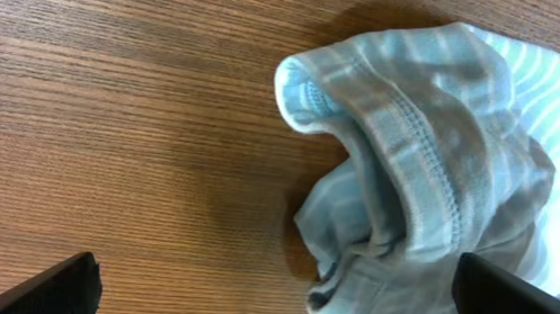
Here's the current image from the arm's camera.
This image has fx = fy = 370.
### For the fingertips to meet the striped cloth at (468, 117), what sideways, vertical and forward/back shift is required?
right: 6.4cm, up: 2.5cm and forward: 4.4cm

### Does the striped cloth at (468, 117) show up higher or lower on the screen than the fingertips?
higher

